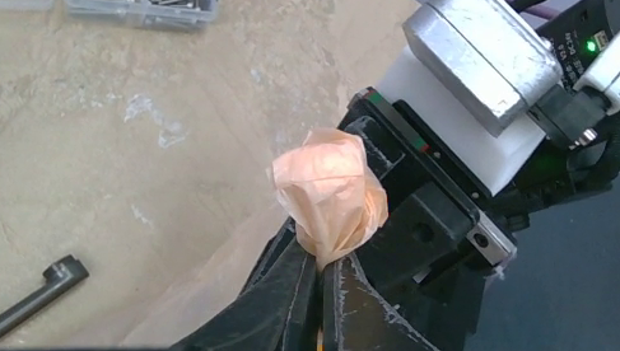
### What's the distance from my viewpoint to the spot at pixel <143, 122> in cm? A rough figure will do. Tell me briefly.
Looks like 50 cm.

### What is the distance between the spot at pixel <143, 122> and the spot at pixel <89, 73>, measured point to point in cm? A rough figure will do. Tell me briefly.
Straight line: 6 cm.

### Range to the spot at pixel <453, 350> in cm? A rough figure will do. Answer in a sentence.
It's roughly 56 cm from the lens.

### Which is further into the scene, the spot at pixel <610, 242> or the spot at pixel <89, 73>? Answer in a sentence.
It's the spot at pixel <610, 242>.

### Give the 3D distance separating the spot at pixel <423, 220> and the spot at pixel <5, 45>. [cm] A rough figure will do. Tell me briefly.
Somewhere around 42 cm.

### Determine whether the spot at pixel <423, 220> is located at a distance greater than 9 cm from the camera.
Yes

